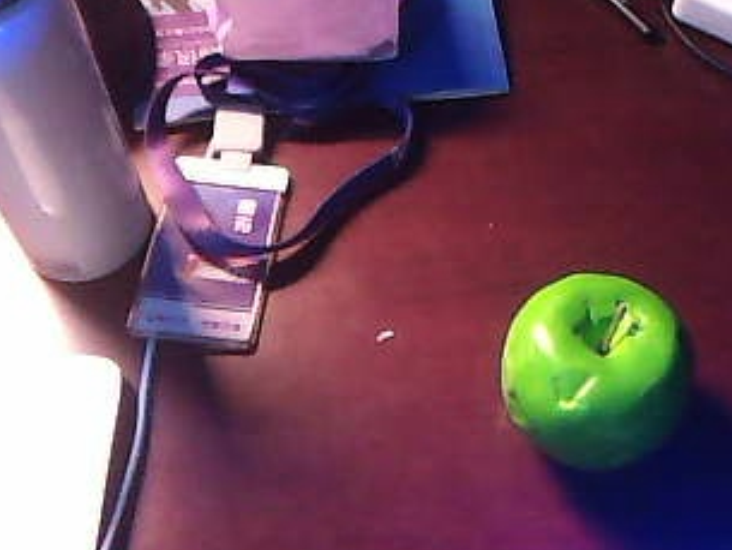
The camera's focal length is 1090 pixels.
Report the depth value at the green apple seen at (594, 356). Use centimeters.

44

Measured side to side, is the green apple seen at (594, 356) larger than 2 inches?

yes

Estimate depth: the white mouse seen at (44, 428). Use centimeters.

48

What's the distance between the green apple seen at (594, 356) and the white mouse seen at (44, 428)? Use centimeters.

24

